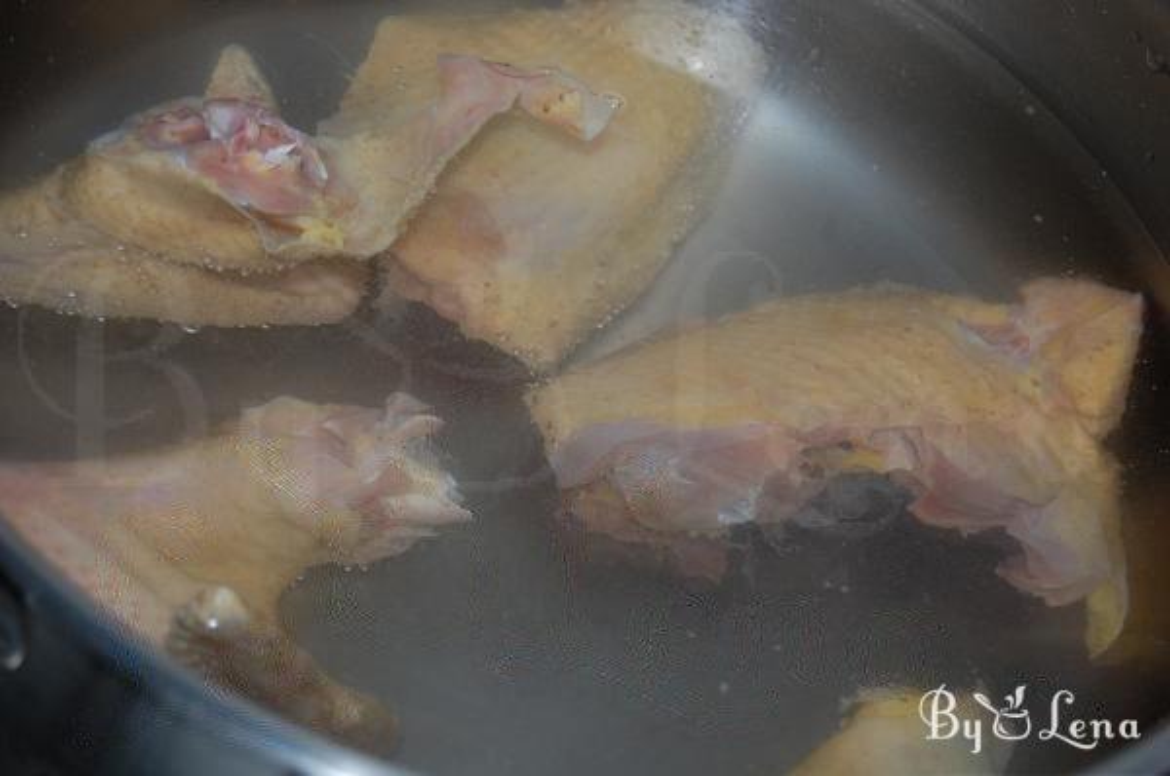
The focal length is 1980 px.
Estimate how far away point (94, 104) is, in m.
0.513
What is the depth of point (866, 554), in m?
0.480
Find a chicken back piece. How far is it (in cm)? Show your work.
Location: (868, 414)
Edge pixels: (541, 426), (1114, 426)
Apparent span = 1114 - 541 = 573 px
Actual span: about 13.5 cm
Distance = focal length * actual span / apparent span = 1980 * 13.5 / 573 = 46.6 cm
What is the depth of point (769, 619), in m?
0.468
